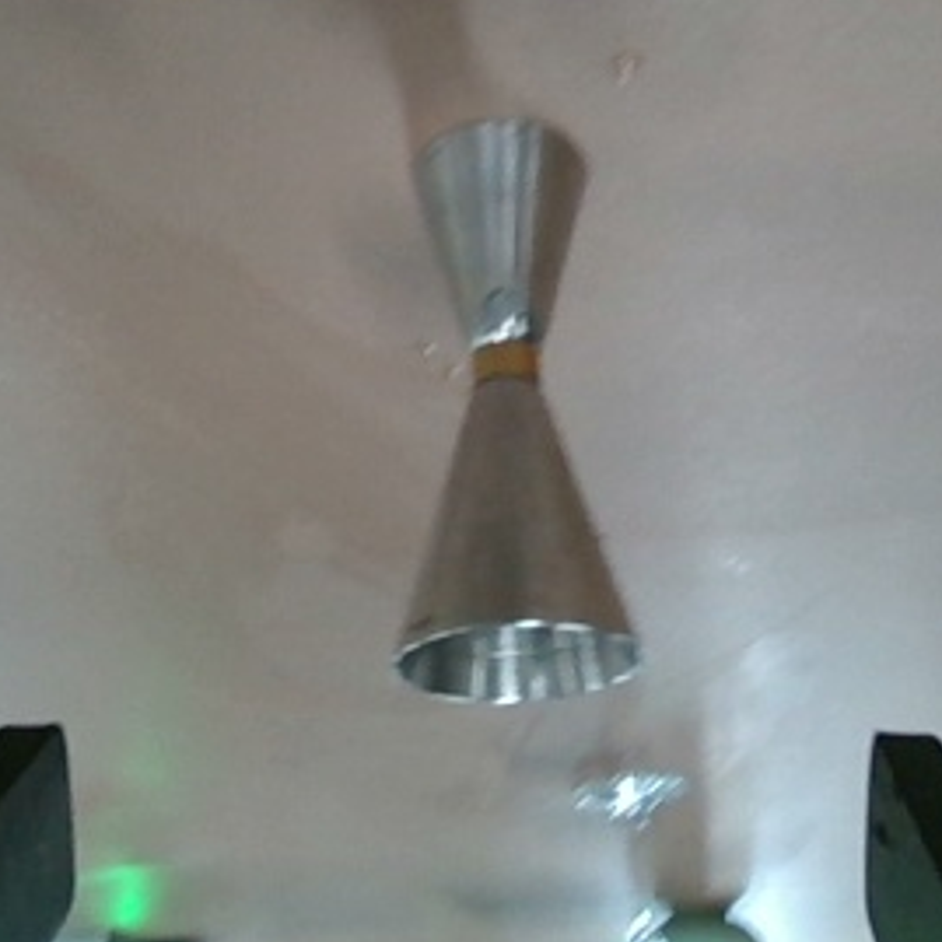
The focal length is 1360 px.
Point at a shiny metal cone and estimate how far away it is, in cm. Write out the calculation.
Location: (499, 180)
Opposite edges: (499, 120), (499, 337)
Size in pixels = 337 - 120 = 217 px
True size ≈ 4.9 cm
Distance = focal length * true size / size in pixels = 1360 * 4.9 / 217 = 30.7 cm
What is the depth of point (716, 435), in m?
0.429
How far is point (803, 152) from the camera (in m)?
0.312
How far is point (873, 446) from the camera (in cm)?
44.2
